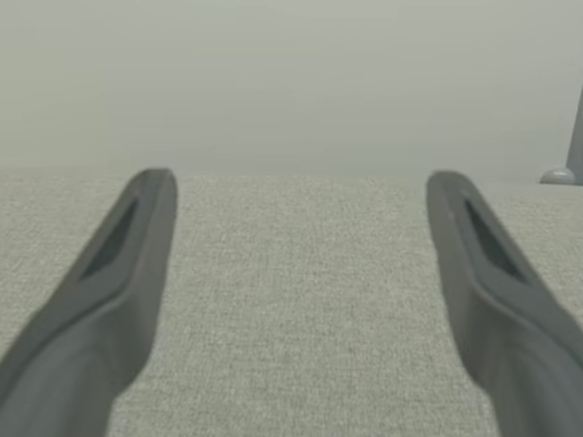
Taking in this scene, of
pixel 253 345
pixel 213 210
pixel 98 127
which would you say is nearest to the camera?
pixel 253 345

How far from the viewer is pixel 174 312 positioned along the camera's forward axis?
0.329m

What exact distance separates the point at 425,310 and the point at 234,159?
1.647 feet

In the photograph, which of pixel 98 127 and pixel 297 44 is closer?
pixel 297 44

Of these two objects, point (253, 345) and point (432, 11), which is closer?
point (253, 345)

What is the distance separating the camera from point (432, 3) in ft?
2.227

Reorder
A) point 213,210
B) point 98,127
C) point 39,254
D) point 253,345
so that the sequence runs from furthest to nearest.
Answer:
1. point 98,127
2. point 213,210
3. point 39,254
4. point 253,345

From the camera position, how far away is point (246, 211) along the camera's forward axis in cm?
42.2

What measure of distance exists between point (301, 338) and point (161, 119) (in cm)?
53.4

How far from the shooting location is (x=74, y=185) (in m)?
0.475

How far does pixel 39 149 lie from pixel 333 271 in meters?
0.590

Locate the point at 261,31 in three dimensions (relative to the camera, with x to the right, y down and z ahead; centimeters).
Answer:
(-3.4, -20.8, 71.7)

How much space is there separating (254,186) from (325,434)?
224 mm

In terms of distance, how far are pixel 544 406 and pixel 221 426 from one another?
216mm

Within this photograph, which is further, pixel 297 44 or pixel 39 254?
pixel 297 44

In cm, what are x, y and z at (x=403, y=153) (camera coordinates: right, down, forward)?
(13.3, -7.8, 77.6)

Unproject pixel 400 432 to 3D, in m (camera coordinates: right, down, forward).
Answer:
(0.043, 0.083, 0.264)

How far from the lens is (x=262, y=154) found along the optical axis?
2.605 feet

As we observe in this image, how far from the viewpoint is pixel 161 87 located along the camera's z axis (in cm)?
76.6

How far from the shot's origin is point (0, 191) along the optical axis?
46.6 centimetres

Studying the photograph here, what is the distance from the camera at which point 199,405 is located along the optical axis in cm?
27.9

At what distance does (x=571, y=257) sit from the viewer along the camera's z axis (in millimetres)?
368

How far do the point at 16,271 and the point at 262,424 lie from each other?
0.574 feet
